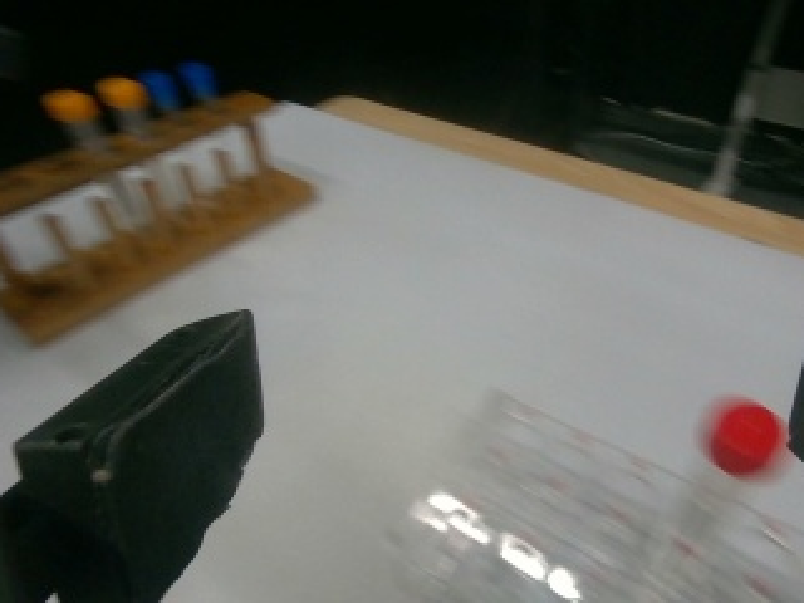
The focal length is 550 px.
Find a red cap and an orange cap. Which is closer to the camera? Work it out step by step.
Red cap: pixel (744, 445), depth: about 14.9 cm
Orange cap: pixel (69, 106), depth: about 34.6 cm
Comparison: 14.9 < 34.6
Closer to the camera: red cap
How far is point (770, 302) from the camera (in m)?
0.387
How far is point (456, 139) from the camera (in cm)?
63.9
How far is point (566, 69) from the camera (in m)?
1.717
